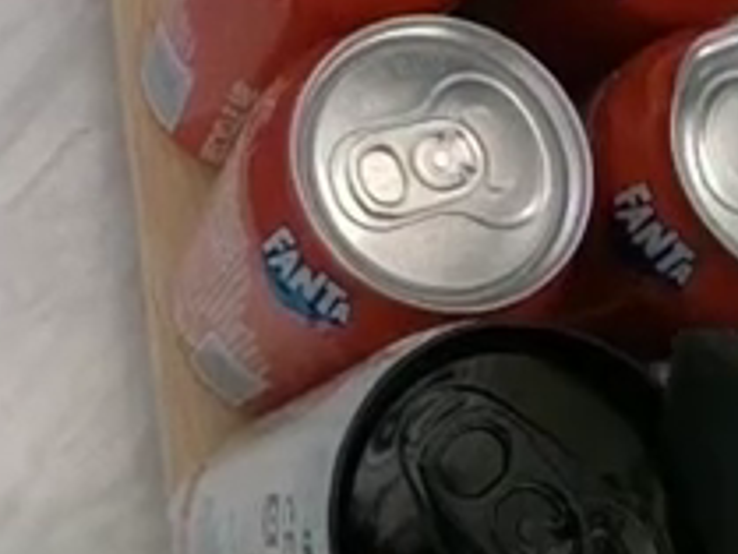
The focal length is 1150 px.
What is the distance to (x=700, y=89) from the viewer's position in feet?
0.719

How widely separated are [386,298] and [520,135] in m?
0.038

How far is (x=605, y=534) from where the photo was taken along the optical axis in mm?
159

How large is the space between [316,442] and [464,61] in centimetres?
8.0

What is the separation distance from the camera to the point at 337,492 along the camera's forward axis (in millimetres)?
147

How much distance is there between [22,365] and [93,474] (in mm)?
38

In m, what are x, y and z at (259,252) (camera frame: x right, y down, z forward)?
(-0.020, -0.005, 0.205)

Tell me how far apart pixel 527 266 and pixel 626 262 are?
31 mm

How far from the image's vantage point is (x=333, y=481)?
14.7cm

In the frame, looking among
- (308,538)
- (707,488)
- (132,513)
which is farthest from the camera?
(132,513)

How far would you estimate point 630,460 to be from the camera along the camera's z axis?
0.163 meters

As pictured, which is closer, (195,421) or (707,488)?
(707,488)

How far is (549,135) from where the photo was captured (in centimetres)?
20.7

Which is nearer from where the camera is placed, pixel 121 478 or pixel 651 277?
pixel 651 277

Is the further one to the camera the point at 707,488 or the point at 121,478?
the point at 121,478

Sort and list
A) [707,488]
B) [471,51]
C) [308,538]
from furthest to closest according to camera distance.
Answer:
[471,51] > [308,538] > [707,488]

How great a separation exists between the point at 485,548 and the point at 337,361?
0.219ft

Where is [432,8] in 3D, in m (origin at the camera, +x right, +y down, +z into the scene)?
(0.012, -0.052, 0.221)

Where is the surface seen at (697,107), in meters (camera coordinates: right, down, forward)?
(0.058, -0.031, 0.218)

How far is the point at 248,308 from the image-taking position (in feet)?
0.735

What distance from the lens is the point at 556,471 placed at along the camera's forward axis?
0.522ft

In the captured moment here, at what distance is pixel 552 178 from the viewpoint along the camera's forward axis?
0.205m

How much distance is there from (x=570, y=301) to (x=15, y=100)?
19.4 centimetres
